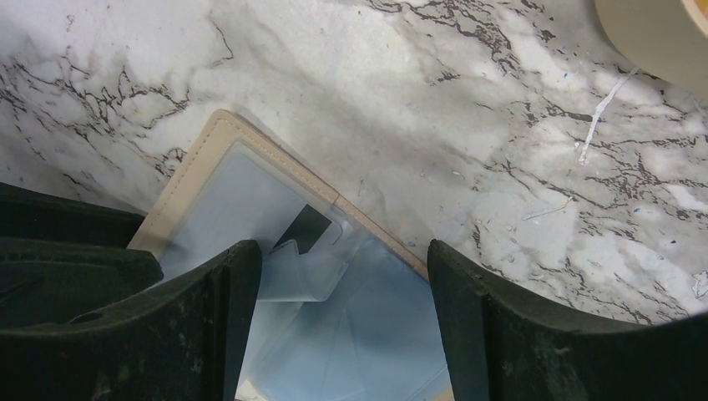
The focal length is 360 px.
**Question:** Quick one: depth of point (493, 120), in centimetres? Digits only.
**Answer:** 13.6

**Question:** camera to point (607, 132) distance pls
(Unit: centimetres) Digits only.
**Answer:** 13.2

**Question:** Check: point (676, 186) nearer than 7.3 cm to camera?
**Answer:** no

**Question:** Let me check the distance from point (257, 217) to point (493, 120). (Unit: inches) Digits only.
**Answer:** 4.0

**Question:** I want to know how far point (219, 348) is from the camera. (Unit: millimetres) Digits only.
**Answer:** 104

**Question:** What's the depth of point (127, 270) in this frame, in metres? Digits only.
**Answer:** 0.132

